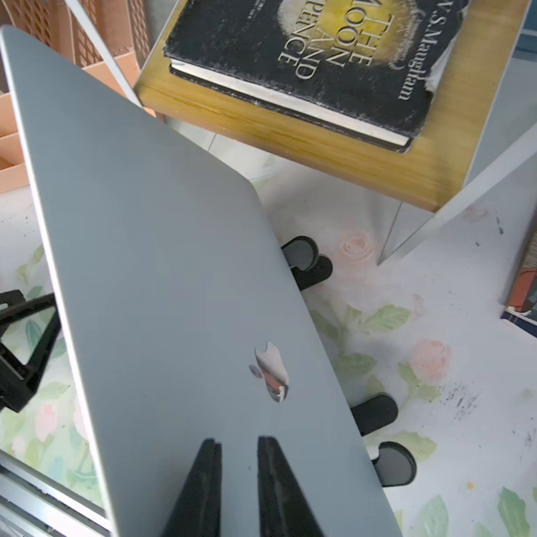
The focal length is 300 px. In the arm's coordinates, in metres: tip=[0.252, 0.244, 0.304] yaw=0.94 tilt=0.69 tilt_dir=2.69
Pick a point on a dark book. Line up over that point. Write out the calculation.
Dark book: at (342, 64)
Where the gripper would land: (240, 434)
Error right in the picture ≈ 0.069 m
Error up in the picture ≈ 0.239 m
Picture right, in the arm's axes = (cos(yaw), sin(yaw)) = (cos(0.94), sin(0.94)) = (0.590, 0.808)
Picture up, in the arm's axes = (-sin(yaw), cos(yaw)) = (-0.808, 0.590)
Move = error right × picture right + error up × picture up = 0.069 × (0.590, 0.808) + 0.239 × (-0.808, 0.590) = (-0.152, 0.197) m
New position = tip + move = (0.252, 0.244) + (-0.152, 0.197) = (0.100, 0.441) m
Distance to move = √((-0.152)² + 0.197²) = 0.249 m
Lined up already (within 0.02 m)? 0.249 ≥ 0.02, so no
